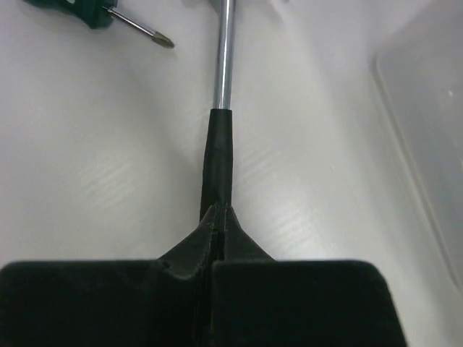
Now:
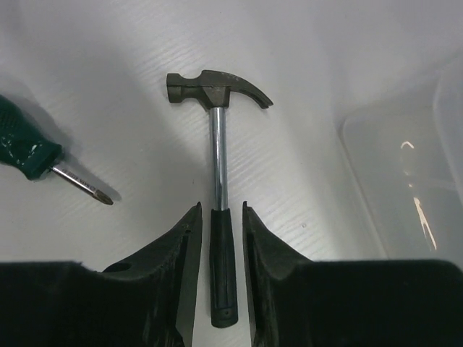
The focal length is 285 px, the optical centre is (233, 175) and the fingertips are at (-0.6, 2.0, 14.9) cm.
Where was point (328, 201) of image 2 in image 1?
[360, 145]
